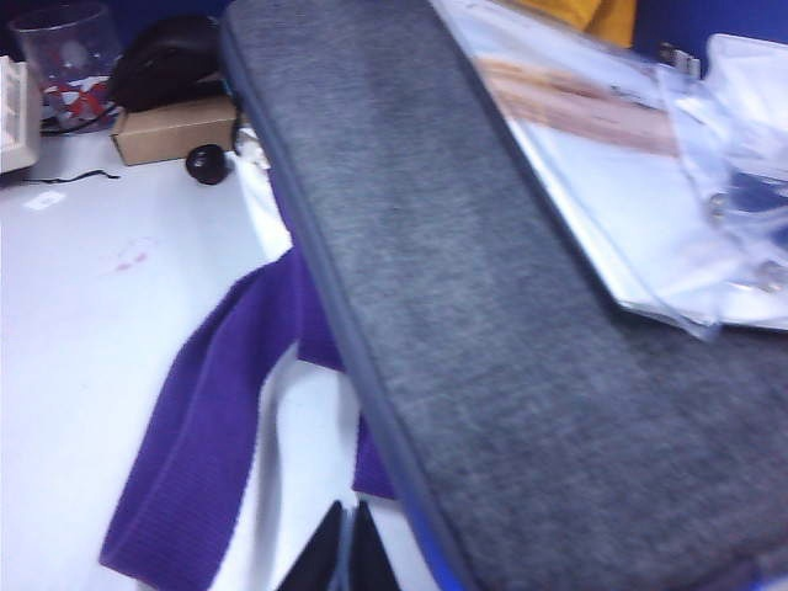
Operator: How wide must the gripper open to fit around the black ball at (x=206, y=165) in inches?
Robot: 1.0 inches.
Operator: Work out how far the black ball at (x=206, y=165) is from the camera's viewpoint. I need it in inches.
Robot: 16.2 inches.
